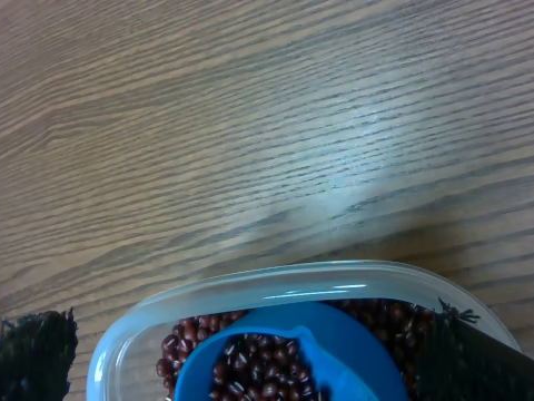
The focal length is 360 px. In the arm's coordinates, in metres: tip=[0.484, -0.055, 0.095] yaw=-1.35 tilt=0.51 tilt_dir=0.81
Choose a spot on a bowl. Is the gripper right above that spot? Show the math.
Bowl: at (121, 379)
Where the gripper would land: (279, 301)
Error right in the image ~ -0.070 m
Error up in the image ~ -0.042 m
Image right, in the arm's axes = (cos(yaw), sin(yaw)) = (cos(-1.35), sin(-1.35)) = (0.219, -0.976)
Image up, in the arm's axes = (-sin(yaw), cos(yaw)) = (0.976, 0.219)
Move = error right * image right + error up * image up = -0.070 * (0.219, -0.976) + (-0.042) * (0.976, 0.219) = (-0.056, 0.059) m
Goal = tip + move = (0.484, -0.055) + (-0.056, 0.059) = (0.428, 0.004) m
Length of the move = sqrt((-0.056)**2 + 0.059**2) = 0.081 m
Lined up (within 0.02 m)? 0.081 >= 0.02, so no
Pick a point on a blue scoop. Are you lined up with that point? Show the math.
Blue scoop: at (354, 368)
Where the gripper would land: (279, 301)
Error right in the image ~ 0.025 m
Error up in the image ~ -0.017 m
Image right, in the arm's axes = (cos(yaw), sin(yaw)) = (cos(-1.35), sin(-1.35)) = (0.219, -0.976)
Image up, in the arm's axes = (-sin(yaw), cos(yaw)) = (0.976, 0.219)
Move = error right * image right + error up * image up = 0.025 * (0.219, -0.976) + (-0.017) * (0.976, 0.219) = (-0.011, -0.028) m
Goal = tip + move = (0.484, -0.055) + (-0.011, -0.028) = (0.473, -0.083) m
Length of the move = sqrt((-0.011)**2 + (-0.028)**2) = 0.030 m
Lined up (within 0.02 m)? 0.030 >= 0.02, so no
